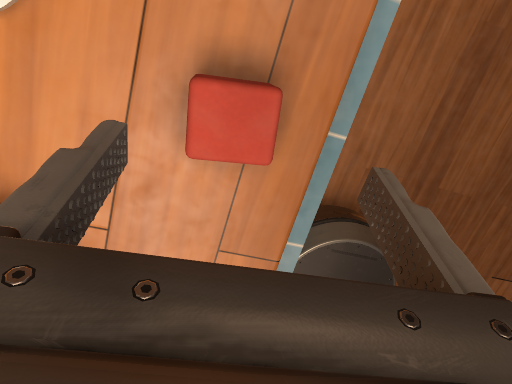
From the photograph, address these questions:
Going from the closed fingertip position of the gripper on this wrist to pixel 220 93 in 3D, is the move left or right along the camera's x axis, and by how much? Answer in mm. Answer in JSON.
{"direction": "left", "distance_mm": 31}

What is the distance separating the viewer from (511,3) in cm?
117.7

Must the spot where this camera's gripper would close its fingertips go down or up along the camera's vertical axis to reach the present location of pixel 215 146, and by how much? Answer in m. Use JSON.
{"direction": "up", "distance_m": 0.032}

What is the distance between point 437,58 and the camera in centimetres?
121.8

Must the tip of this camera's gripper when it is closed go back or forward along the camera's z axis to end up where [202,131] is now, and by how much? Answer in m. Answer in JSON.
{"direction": "forward", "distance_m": 0.165}

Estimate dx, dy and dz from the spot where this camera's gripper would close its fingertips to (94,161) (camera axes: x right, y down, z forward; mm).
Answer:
(-52, 3, -42)

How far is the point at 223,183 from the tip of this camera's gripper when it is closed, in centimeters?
25.4

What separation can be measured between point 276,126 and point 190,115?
84 millimetres

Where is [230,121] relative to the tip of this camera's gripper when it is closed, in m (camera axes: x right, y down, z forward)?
(-0.023, -0.055, 0.164)

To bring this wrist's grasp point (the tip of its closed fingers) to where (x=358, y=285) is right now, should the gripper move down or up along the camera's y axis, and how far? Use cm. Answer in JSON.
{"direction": "down", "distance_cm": 3.2}

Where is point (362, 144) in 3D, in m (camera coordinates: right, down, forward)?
(0.423, -0.189, 1.310)

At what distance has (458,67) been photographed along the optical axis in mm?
1241

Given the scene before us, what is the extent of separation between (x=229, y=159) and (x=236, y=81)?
0.246 ft

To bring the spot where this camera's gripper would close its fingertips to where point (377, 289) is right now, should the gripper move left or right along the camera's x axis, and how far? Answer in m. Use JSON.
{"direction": "right", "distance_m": 0.028}

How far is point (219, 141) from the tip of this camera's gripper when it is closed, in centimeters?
17.7

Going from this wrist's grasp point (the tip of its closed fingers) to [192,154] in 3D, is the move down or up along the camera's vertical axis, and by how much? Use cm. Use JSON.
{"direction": "up", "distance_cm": 2.4}

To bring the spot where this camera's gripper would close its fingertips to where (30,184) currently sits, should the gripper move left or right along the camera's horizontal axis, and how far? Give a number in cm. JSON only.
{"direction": "left", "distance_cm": 6.2}

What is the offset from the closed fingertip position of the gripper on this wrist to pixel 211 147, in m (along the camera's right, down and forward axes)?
(-0.042, -0.031, 0.172)

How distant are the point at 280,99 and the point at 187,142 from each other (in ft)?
0.326

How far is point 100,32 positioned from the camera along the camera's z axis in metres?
0.327
